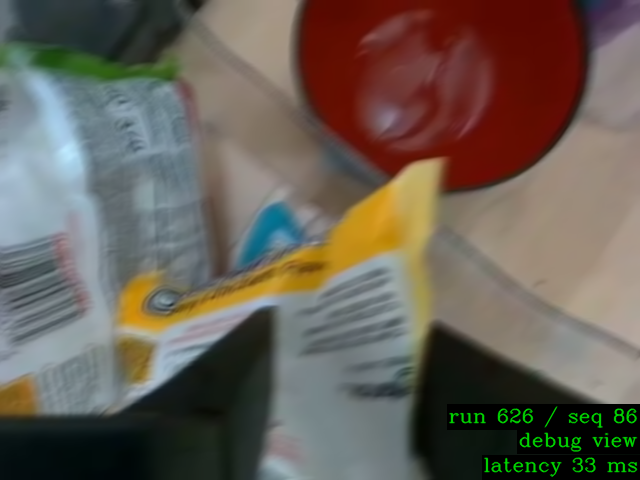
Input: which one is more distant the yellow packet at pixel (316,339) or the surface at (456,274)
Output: the surface at (456,274)
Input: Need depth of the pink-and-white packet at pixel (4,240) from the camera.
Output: 115 mm
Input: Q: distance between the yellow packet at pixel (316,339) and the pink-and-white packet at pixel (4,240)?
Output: 93 mm
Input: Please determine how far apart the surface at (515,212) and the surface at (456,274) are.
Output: 45 mm
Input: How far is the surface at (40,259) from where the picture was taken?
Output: 122 mm
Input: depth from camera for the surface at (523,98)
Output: 190 mm
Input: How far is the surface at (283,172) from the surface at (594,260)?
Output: 169 mm
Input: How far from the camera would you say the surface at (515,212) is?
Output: 235 mm
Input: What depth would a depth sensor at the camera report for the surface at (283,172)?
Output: 228 mm
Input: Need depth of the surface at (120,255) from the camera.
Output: 140 mm
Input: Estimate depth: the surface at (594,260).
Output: 235 mm
